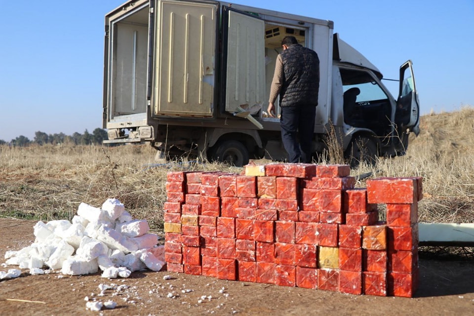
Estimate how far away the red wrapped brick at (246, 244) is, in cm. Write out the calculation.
Endpoints: (235, 244), (255, 245)
Physical size ≈ 14.8 cm
Apparent size = sqrt((255 - 235)^2 + (245 - 244)^2) = 20 px
Focal length ≈ 460 px
Distance = focal length * physical size / apparent size = 460 * 14.8 / 20 = 340.4 cm
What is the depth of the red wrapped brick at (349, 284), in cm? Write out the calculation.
Endpoints: (350, 271), (350, 293)
Physical size ≈ 15.4 cm
Apparent size = 293 - 271 = 22 px
Distance = focal length * physical size / apparent size = 460 * 15.4 / 22 = 322.0 cm
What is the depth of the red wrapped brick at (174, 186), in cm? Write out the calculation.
Endpoints: (165, 186), (184, 187)
Physical size ≈ 15.9 cm
Apparent size = sqrt((184 - 165)^2 + (187 - 186)^2) = 19 px
Distance = focal length * physical size / apparent size = 460 * 15.9 / 19 = 384.9 cm
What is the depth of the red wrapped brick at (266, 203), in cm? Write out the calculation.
Endpoints: (257, 203), (275, 204)
Physical size ≈ 13.1 cm
Apparent size = sqrt((275 - 257)^2 + (204 - 203)^2) = 18 px
Distance = focal length * physical size / apparent size = 460 * 13.1 / 18 = 334.8 cm
